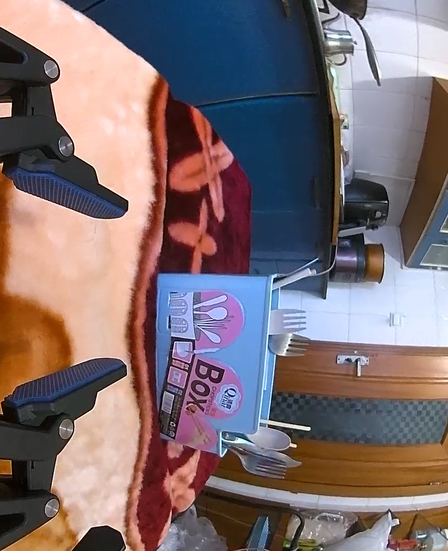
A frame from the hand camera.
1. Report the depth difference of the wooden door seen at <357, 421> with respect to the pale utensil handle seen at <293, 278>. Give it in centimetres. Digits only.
94.7
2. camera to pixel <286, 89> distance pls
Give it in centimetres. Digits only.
55.8
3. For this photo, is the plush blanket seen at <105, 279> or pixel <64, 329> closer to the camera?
pixel <64, 329>
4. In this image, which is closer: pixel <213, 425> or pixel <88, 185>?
pixel <88, 185>
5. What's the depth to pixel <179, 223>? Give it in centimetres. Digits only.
29.5
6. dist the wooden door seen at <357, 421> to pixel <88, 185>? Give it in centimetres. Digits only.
157.0
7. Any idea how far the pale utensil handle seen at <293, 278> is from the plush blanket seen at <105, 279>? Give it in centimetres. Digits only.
17.3
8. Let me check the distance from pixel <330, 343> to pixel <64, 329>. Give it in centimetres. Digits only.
149.7
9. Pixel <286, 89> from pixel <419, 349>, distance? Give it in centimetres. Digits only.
141.8
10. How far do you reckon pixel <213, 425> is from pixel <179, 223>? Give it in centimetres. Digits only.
20.9
